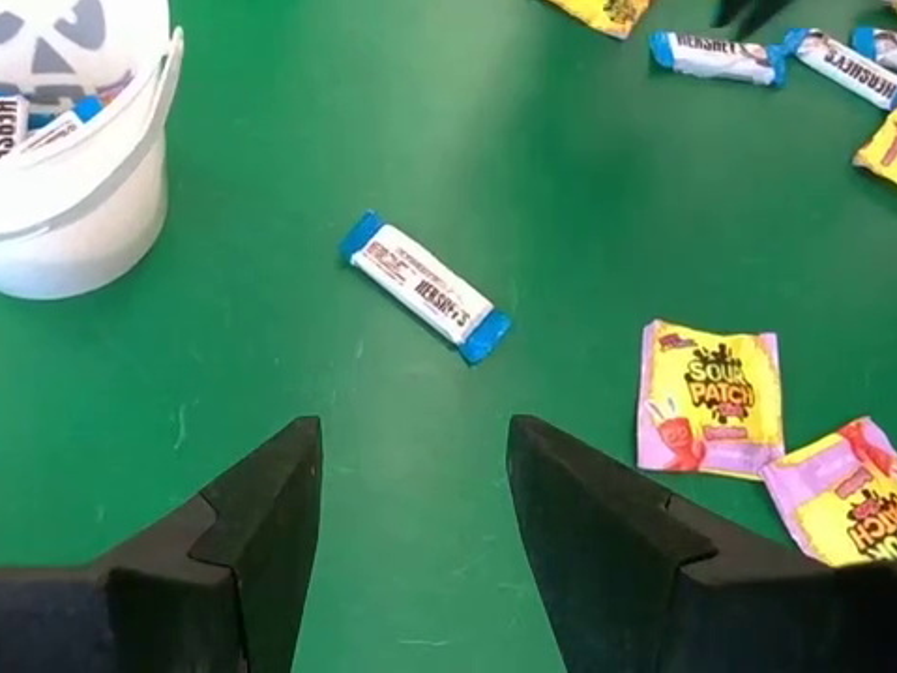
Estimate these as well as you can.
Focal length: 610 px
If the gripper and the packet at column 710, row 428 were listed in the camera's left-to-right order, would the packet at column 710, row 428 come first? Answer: no
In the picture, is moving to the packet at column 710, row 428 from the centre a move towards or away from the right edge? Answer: towards
